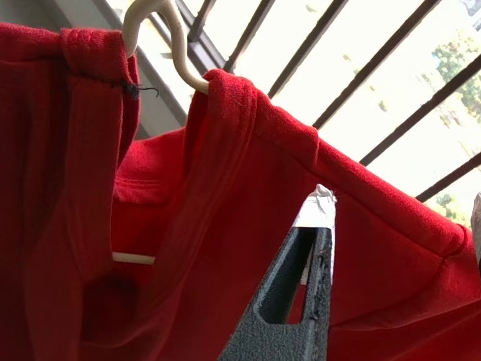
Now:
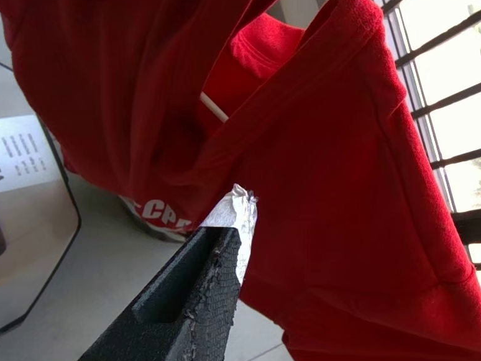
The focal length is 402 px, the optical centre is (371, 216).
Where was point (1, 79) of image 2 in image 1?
out of view
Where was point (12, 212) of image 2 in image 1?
out of view
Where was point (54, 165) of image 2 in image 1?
out of view
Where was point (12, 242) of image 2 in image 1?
out of view
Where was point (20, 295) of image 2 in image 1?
out of view
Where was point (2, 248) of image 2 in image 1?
out of view
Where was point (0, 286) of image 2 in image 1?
out of view
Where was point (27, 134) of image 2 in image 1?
out of view
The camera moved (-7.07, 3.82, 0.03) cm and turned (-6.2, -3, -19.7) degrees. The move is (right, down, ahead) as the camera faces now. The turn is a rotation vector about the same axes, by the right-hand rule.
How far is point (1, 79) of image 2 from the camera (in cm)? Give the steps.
Same point in image 1: out of view, so can't triangulate
Depth by eye ~ 55.6 cm
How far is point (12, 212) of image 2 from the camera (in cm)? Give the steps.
Same point in image 1: out of view, so can't triangulate
Depth by eye ~ 54.6 cm
